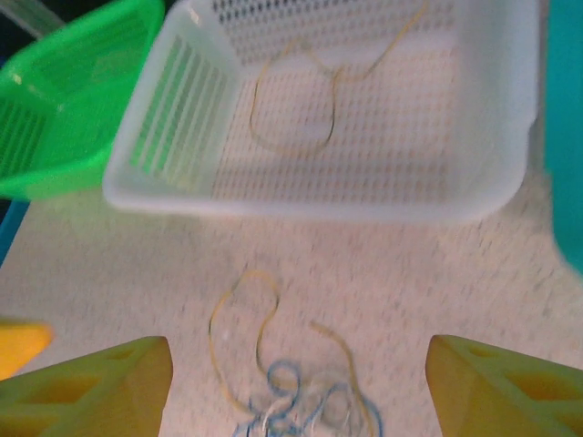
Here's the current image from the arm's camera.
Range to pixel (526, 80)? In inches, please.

Around 7.9 in.

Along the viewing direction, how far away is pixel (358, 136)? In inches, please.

Around 14.0 in.

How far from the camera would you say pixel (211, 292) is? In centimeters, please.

Around 37.3 cm.

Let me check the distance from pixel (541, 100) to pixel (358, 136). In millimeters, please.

Around 161 mm.

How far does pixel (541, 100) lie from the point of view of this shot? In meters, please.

Around 0.225 m.

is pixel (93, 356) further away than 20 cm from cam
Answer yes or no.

No.

